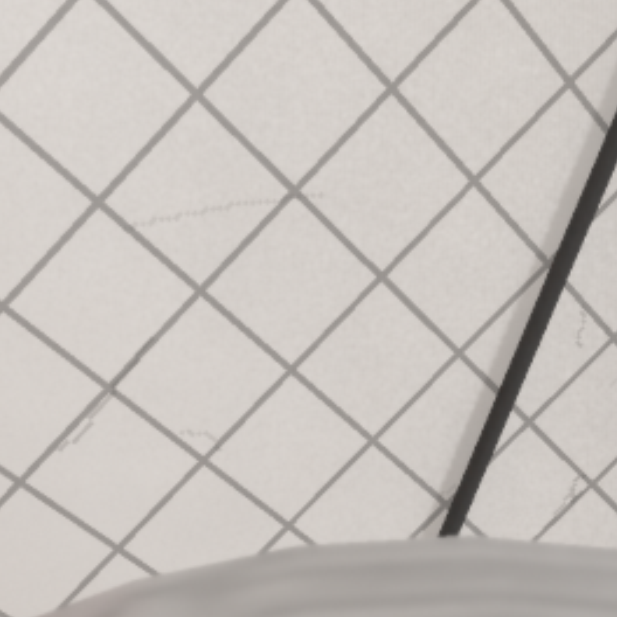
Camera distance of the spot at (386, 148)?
5 in.
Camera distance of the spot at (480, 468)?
6 in.
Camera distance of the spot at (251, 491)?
6 in.
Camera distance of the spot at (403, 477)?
6 in.
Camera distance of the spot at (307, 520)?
6 in.
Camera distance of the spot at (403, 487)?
6 in.
